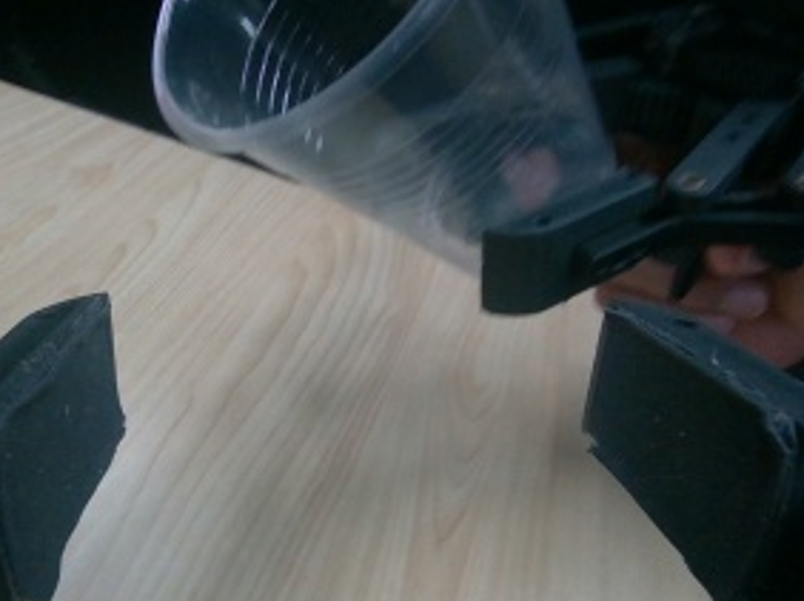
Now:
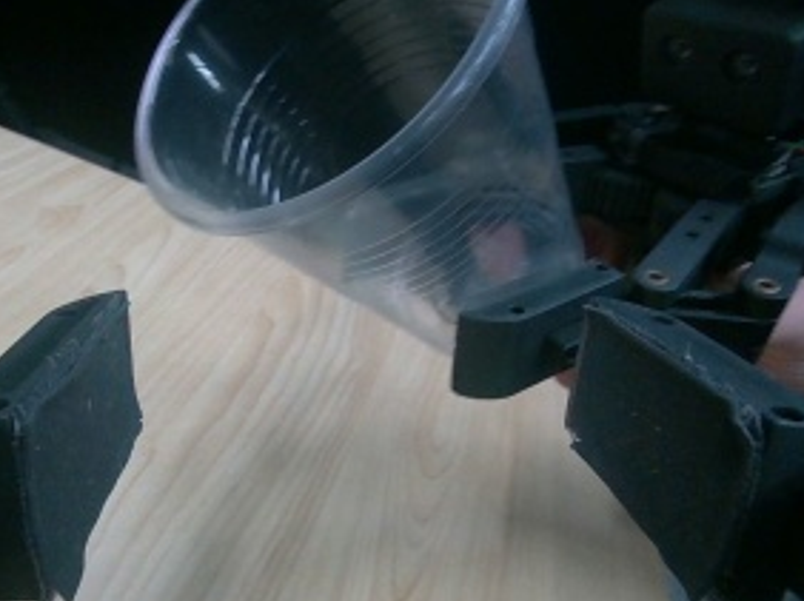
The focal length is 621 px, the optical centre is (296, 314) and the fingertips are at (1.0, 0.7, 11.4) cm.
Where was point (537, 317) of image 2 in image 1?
[564, 228]
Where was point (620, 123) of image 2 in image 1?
[656, 31]
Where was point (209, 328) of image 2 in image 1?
[243, 279]
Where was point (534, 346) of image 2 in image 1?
[563, 258]
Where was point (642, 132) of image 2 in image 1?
[679, 37]
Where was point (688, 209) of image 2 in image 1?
[729, 111]
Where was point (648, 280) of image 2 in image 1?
[682, 186]
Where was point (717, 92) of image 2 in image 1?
out of view
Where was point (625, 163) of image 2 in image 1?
[662, 72]
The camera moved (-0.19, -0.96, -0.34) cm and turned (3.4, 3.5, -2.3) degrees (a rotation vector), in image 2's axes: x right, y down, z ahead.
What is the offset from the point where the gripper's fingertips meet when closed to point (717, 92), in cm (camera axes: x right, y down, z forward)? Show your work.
Match in image 1: out of view, so can't triangulate
Depth ≈ 17.1 cm
Right of the camera = (x - centre x) * depth / focal length = (717 - 296) * 17.1 / 621 = 11.6 cm
Down from the camera = (y - centre y) * depth / focal length = (92 - 314) * 17.1 / 621 = -6.1 cm
From the fingertips = (right, down, depth) - fingertips = (11.6, -6.1, 17.1) - (1.0, 0.7, 11.4) = (10.6, -6.8, 5.7) cm
Between the fingers? no
